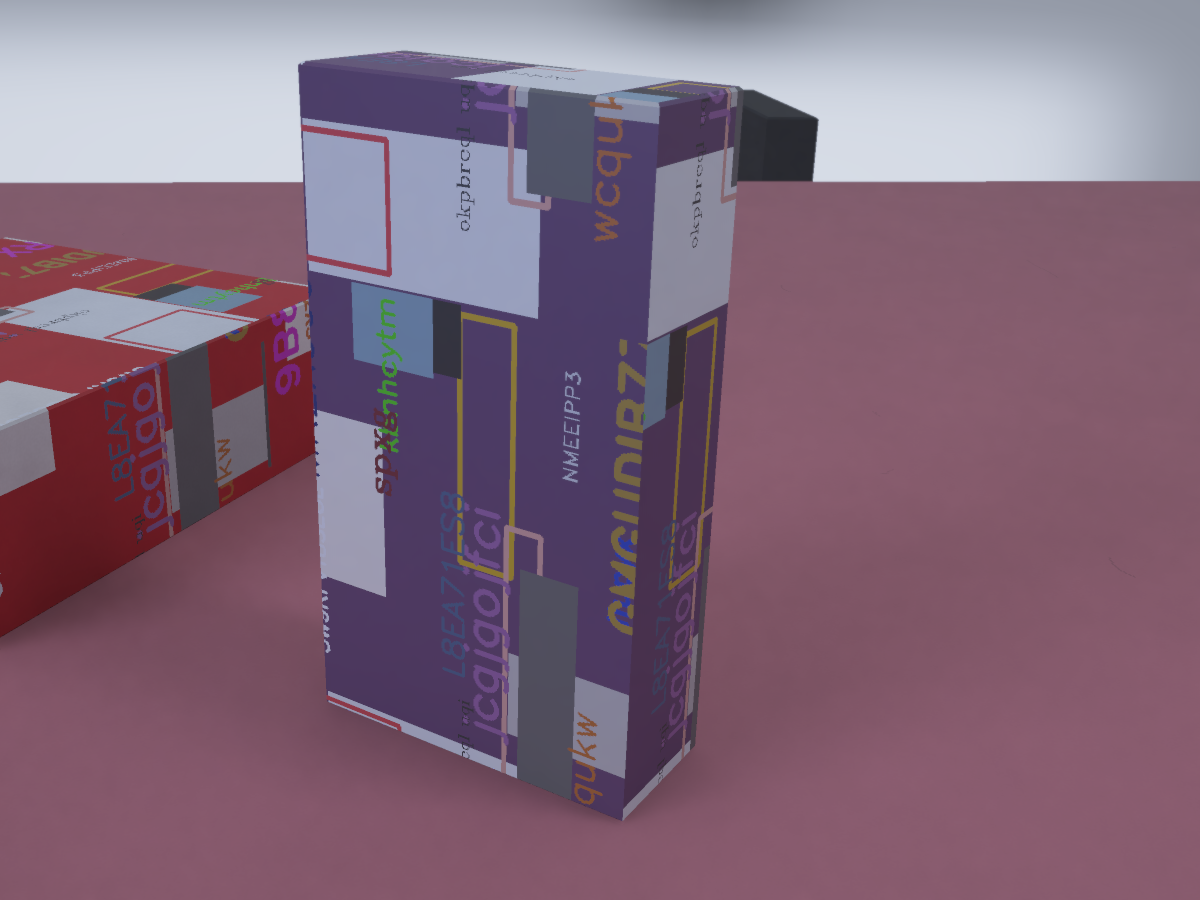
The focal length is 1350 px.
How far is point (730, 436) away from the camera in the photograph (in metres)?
0.565

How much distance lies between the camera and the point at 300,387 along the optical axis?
51.3 centimetres

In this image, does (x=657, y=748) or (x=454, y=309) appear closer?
(x=454, y=309)

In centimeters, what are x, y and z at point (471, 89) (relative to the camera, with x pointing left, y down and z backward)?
(2.7, -7.5, -28.3)

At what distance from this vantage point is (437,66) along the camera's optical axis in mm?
304

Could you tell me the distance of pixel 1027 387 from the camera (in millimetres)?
639

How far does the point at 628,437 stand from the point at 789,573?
6.95 inches

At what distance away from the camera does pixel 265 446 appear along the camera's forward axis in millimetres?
499

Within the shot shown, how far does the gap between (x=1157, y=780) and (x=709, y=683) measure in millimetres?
120

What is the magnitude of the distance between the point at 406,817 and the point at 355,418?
9.7cm

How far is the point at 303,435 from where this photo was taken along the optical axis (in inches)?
20.50

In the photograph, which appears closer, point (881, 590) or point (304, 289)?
point (881, 590)

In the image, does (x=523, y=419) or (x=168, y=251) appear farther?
(x=168, y=251)

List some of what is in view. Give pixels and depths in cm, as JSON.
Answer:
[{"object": "box", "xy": [518, 404], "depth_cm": 30.2}]

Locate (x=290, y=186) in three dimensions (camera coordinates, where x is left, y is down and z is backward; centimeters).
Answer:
(23.1, -19.7, -101.1)

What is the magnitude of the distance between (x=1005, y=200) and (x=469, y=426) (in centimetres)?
85.0

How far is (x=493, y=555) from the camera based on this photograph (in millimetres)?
319

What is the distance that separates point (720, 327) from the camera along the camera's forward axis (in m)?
0.309
